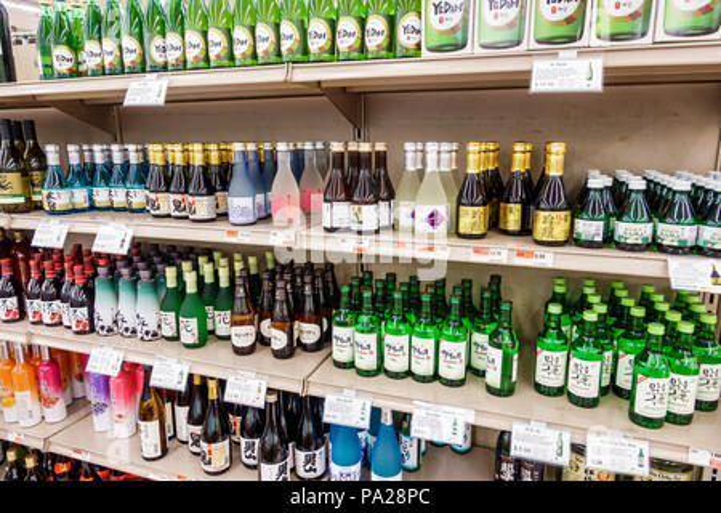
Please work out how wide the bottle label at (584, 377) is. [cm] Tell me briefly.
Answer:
The bottle label at (584, 377) measures 8.5 cm across.
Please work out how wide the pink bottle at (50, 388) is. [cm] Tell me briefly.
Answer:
The pink bottle at (50, 388) measures 6.3 cm across.
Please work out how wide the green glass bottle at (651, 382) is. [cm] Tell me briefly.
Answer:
The green glass bottle at (651, 382) measures 6.5 cm across.
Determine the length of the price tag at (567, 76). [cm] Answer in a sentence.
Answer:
Taking its longest dimension, the price tag at (567, 76) measures about 12.4 cm.
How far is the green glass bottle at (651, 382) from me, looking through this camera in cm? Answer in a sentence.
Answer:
From where the picture was taken, the green glass bottle at (651, 382) is about 113.6 cm away.
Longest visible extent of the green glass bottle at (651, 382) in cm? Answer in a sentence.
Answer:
Based on the photo, the length of the green glass bottle at (651, 382) is estimated at 20.1 cm.
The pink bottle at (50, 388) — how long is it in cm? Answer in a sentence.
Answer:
End to end, the pink bottle at (50, 388) spans about 22.1 cm.
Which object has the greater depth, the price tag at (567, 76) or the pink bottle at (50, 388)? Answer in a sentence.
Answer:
Between the price tag at (567, 76) and the pink bottle at (50, 388), the more distant from the lens is the pink bottle.
